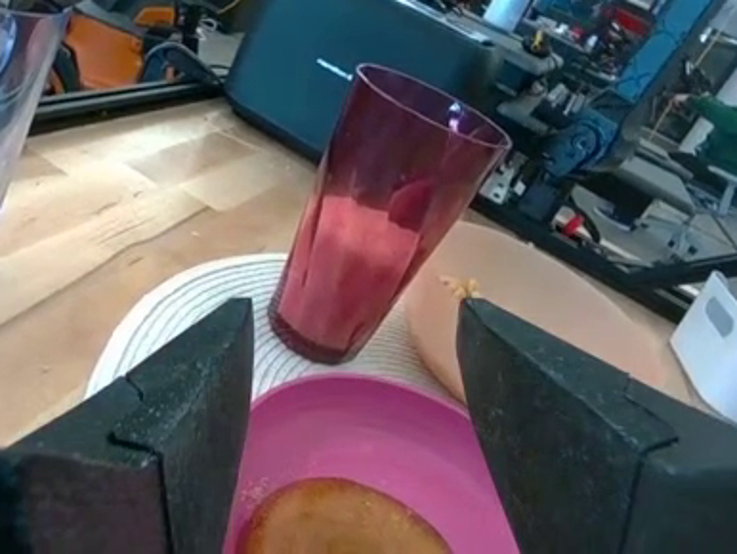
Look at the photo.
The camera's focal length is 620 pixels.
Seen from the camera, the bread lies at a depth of twenty-five centimetres.
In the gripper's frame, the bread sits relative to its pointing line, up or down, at fifteen centimetres down.
